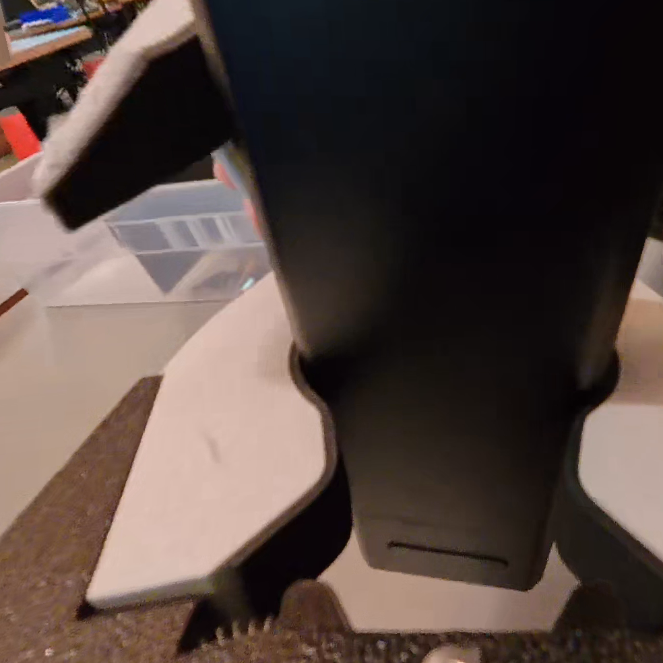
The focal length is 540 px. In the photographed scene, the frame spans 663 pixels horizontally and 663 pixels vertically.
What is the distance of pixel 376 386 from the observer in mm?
88

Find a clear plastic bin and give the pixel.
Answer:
[89, 256]

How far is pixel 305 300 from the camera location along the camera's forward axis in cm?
8.1

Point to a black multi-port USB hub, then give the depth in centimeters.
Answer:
[439,11], 4.9 centimeters

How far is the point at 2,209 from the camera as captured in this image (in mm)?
448

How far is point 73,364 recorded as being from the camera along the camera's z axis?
44.7cm

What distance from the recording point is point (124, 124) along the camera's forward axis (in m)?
0.075

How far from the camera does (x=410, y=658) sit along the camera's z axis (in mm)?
51

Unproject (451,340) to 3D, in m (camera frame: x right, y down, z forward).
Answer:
(0.018, 0.001, 0.077)

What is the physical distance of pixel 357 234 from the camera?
7.0 cm

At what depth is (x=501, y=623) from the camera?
0.641 feet
